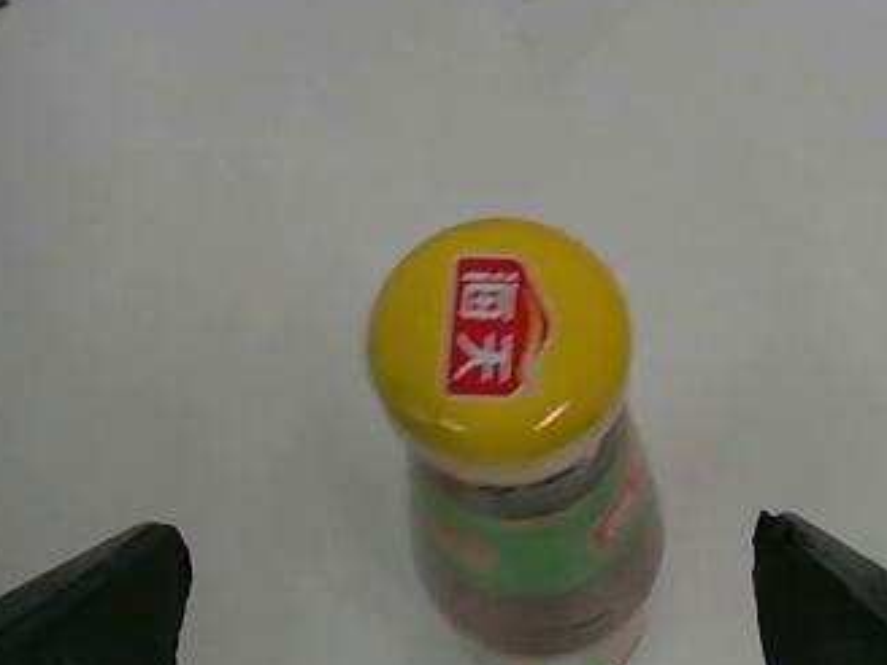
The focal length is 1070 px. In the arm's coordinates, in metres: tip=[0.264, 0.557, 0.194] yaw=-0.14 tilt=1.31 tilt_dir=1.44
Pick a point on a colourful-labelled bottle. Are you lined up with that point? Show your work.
Colourful-labelled bottle: pixel (496, 323)
Spot straight below the gripper: (468, 543)
Error right in the picture ≈ 0.006 m
Error up in the picture ≈ 0.016 m
Picture right, in the arm's axes = (cos(yaw), sin(yaw)) = (cos(-0.14), sin(-0.14)) = (0.990, -0.140)
Picture up, in the arm's axes = (-sin(yaw), cos(yaw)) = (0.140, 0.990)
Move = error right * picture right + error up * picture up = 0.006 * (0.990, -0.140) + 0.016 * (0.140, 0.990) = (0.008, 0.015) m
Goal = tip + move = (0.264, 0.557) + (0.008, 0.015) = (0.272, 0.572) m
Distance to move = sqrt(0.008^2 + 0.015^2) = 0.017 m
Lined up (within 0.02 m)? 0.017 < 0.02, so yes
